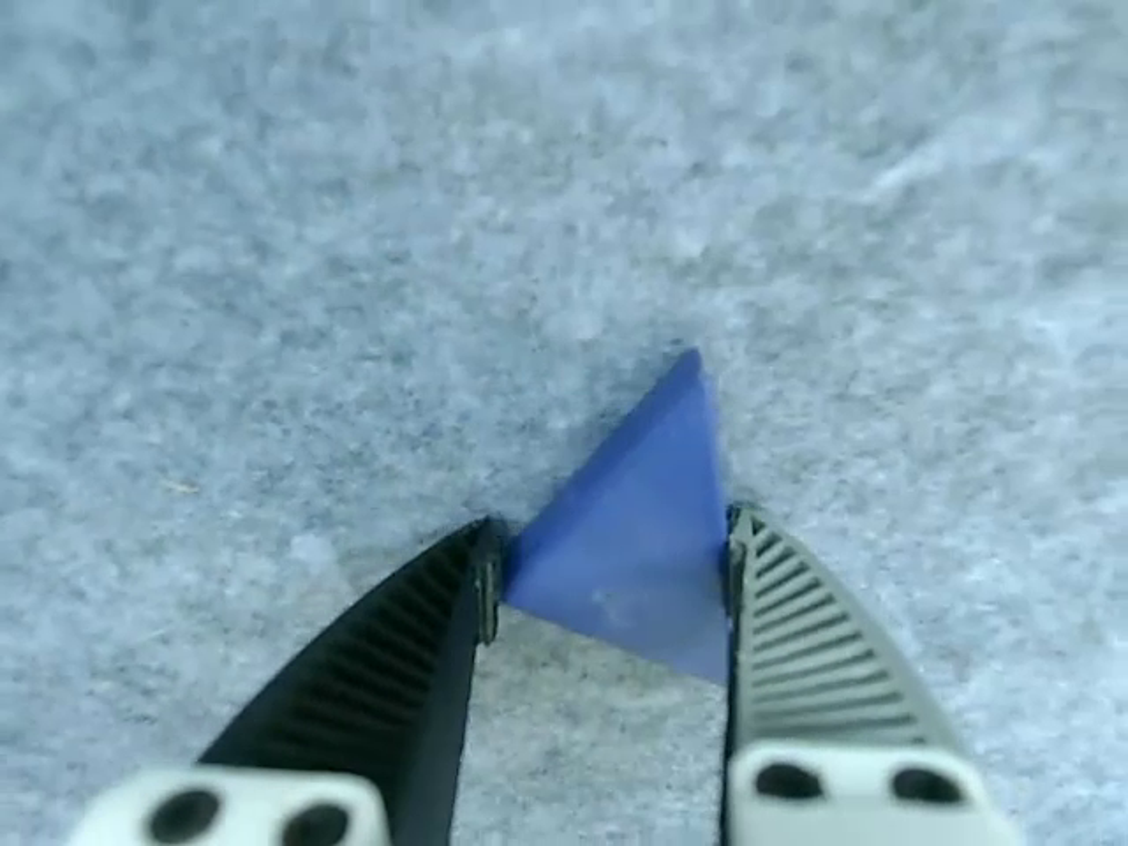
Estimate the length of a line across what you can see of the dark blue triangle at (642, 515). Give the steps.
Actual size: about 2.6 cm
Edge pixels: (539, 514), (724, 516)
Size in pixels = sqrt((724 - 539)^2 + (516 - 514)^2) = 185 px
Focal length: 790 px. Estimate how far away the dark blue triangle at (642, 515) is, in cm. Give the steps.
Depth = focal length * actual size / size in pixels = 790 * 2.6 / 185 = 11.1 cm
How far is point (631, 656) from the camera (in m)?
0.139
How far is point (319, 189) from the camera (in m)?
0.084
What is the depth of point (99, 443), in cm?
10.3
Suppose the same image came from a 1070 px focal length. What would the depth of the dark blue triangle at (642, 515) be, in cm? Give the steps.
Depth = focal length * actual size / size in pixels = 1070 * 2.6 / 185 = 15.0 cm
